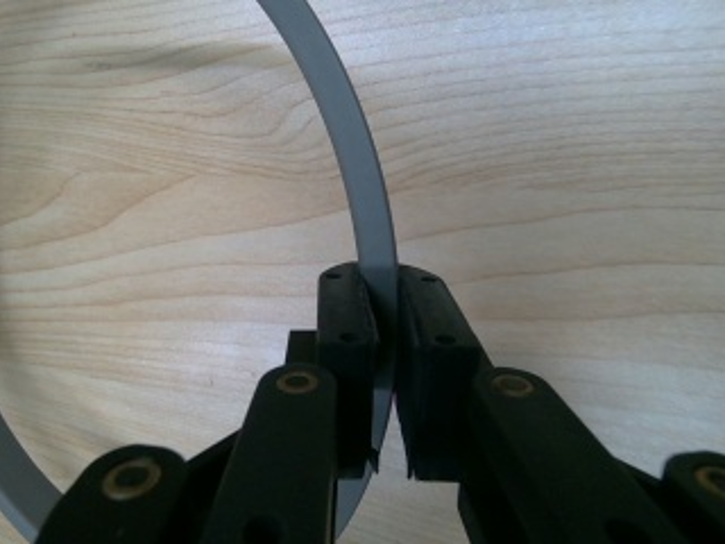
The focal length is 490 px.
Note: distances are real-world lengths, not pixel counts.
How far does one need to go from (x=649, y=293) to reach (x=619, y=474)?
0.10m

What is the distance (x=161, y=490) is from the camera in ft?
0.17

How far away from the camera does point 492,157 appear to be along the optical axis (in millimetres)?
151

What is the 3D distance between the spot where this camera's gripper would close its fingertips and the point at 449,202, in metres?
0.06

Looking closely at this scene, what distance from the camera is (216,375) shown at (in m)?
0.19

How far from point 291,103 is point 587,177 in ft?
0.32

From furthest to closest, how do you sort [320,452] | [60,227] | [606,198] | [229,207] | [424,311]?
1. [60,227]
2. [229,207]
3. [606,198]
4. [424,311]
5. [320,452]

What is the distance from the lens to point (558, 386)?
0.15 metres

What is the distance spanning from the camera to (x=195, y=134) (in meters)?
0.18

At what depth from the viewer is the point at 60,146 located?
19.4 cm

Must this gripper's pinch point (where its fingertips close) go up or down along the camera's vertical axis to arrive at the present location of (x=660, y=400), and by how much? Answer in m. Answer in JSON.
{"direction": "down", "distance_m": 0.030}

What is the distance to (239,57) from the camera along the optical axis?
169 mm

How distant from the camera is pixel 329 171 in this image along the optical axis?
165mm

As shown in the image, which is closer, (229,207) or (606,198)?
(606,198)

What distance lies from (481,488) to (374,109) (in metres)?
0.12

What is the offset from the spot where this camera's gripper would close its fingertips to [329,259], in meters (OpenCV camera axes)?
(-0.014, -0.011, 0.056)

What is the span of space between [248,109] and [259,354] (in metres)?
0.09

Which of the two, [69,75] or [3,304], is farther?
[3,304]

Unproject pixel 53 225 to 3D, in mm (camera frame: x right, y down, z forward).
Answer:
(-131, -20, 200)

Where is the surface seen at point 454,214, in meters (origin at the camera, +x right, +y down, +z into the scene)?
(0.028, -0.018, 0.156)

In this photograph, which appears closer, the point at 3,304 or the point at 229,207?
the point at 229,207

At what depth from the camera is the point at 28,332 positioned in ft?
0.69

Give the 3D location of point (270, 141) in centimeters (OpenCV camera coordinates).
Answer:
(-3.2, -4.5, 17.0)

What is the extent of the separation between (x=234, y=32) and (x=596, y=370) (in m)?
0.16

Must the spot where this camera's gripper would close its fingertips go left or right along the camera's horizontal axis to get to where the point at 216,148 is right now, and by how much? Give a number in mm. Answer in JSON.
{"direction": "left", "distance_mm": 55}

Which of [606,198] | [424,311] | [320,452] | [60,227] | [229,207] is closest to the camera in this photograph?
[320,452]

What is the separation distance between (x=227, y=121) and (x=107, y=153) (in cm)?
5.5
